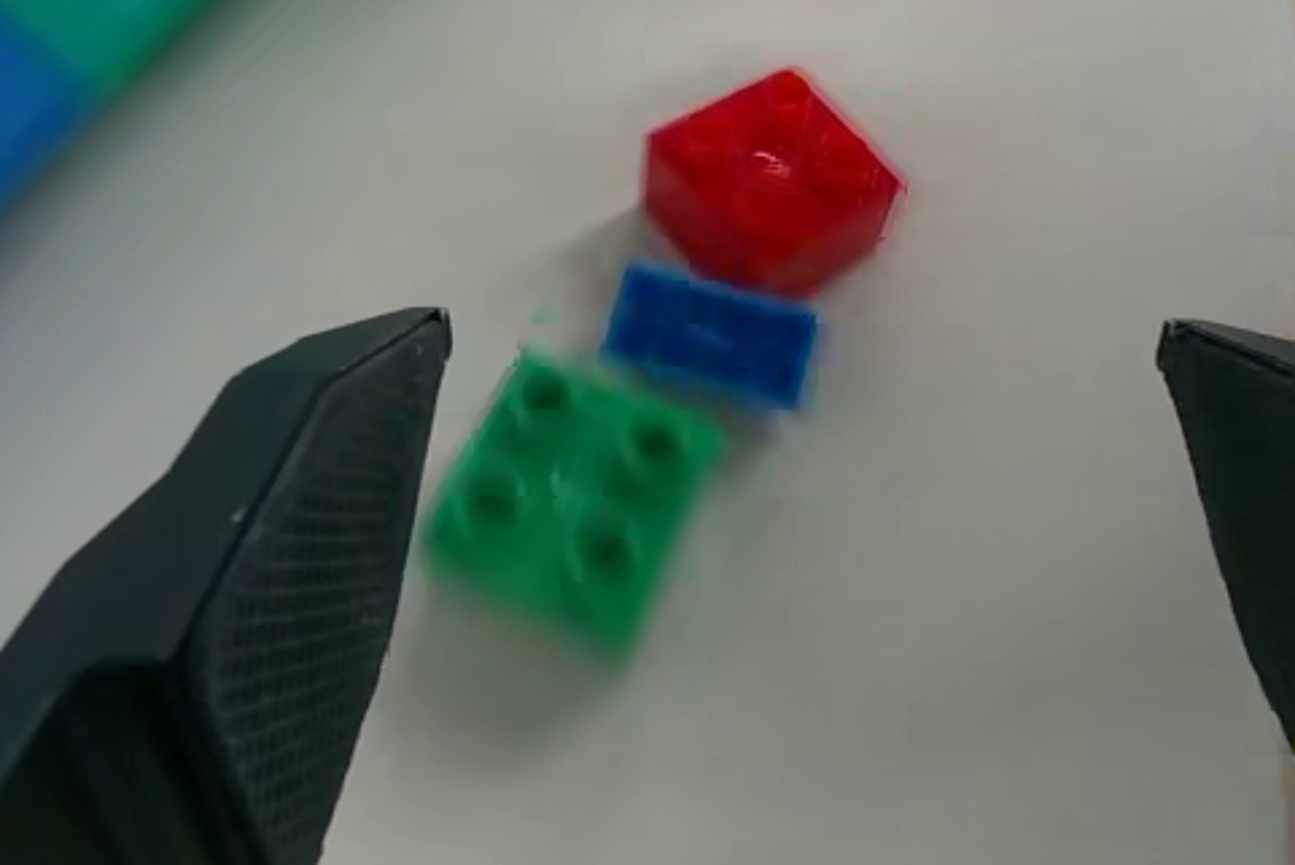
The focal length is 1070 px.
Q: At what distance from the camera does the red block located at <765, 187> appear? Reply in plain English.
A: The camera sees the red block located at <765, 187> at a depth of 17.5cm.
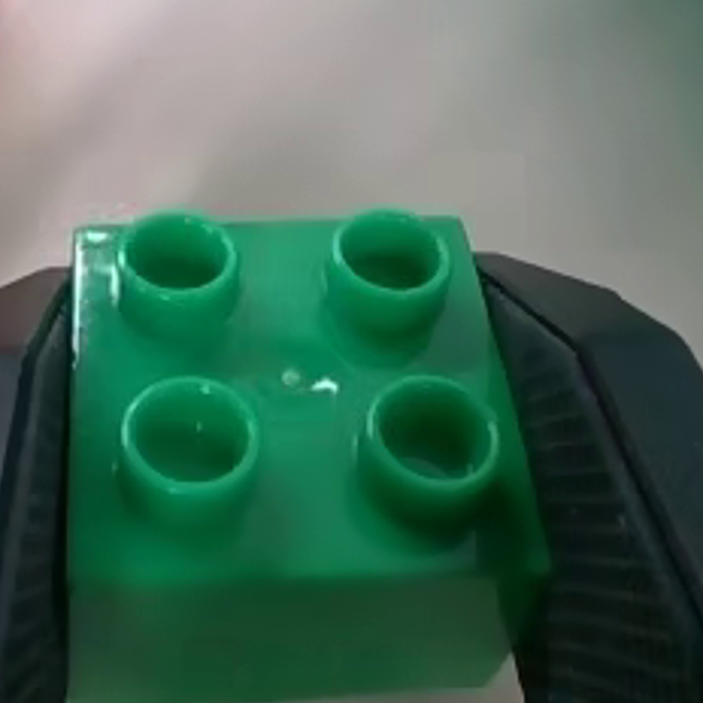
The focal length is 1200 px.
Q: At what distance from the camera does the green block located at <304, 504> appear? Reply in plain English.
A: The camera sees the green block located at <304, 504> at a depth of 7.8cm.
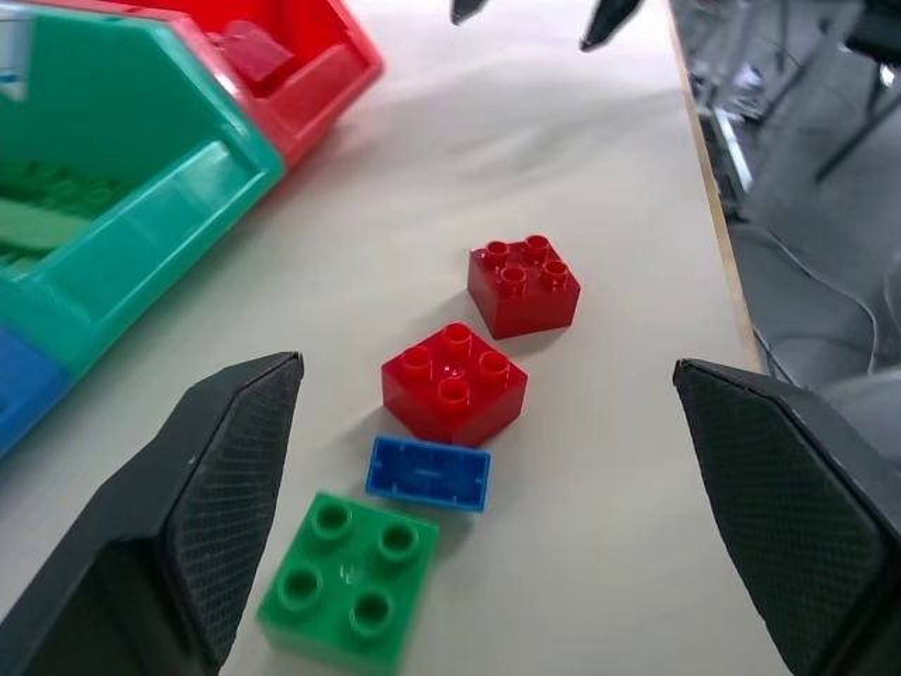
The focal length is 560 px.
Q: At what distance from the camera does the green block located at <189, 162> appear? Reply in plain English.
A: The camera sees the green block located at <189, 162> at a depth of 20.0cm.
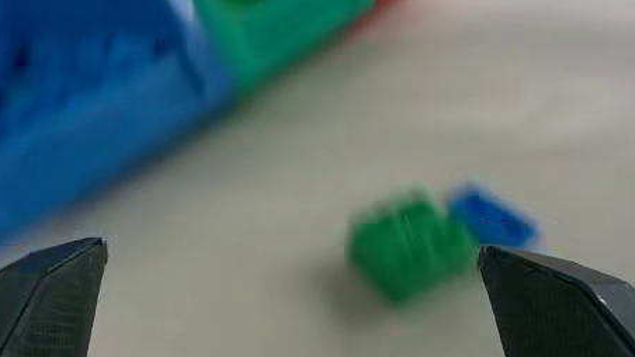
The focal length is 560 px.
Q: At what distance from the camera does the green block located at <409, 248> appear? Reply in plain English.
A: The camera sees the green block located at <409, 248> at a depth of 18.4cm.
